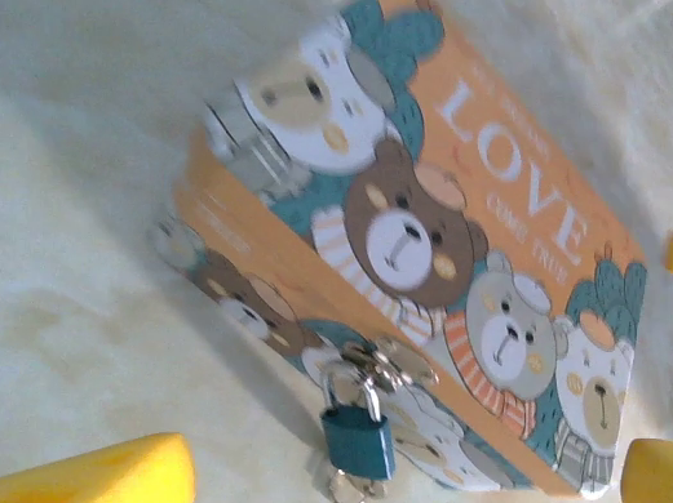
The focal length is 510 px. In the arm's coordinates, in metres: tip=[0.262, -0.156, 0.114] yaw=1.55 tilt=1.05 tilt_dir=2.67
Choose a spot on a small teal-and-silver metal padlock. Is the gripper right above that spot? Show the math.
Small teal-and-silver metal padlock: at (358, 436)
Going straight down, the gripper lands at: (219, 484)
Error right in the picture ~ 0.037 m
Error up in the picture ~ 0.016 m
Picture right, in the arm's axes = (cos(yaw), sin(yaw)) = (cos(1.55), sin(1.55)) = (0.021, 1.000)
Picture up, in the arm's axes = (-sin(yaw), cos(yaw)) = (-1.000, 0.021)
Move = error right * picture right + error up * picture up = 0.037 * (0.021, 1.000) + 0.016 * (-1.000, 0.021) = (-0.015, 0.037) m
Goal = tip + move = (0.262, -0.156) + (-0.015, 0.037) = (0.247, -0.119) m
Length of the move = sqrt((-0.015)**2 + 0.037**2) = 0.040 m
Lined up (within 0.02 m)? 0.040 >= 0.02, so no
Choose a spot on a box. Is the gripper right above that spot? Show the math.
Box: at (425, 241)
Going straight down, the gripper lands at: (219, 484)
Error right in the picture ~ 0.028 m
Error up in the picture ~ 0.069 m
Picture right, in the arm's axes = (cos(yaw), sin(yaw)) = (cos(1.55), sin(1.55)) = (0.021, 1.000)
Picture up, in the arm's axes = (-sin(yaw), cos(yaw)) = (-1.000, 0.021)
Move = error right * picture right + error up * picture up = 0.028 * (0.021, 1.000) + 0.069 * (-1.000, 0.021) = (-0.068, 0.029) m
Goal = tip + move = (0.262, -0.156) + (-0.068, 0.029) = (0.194, -0.127) m
Length of the move = sqrt((-0.068)**2 + 0.029**2) = 0.074 m
Lined up (within 0.02 m)? 0.074 >= 0.02, so no
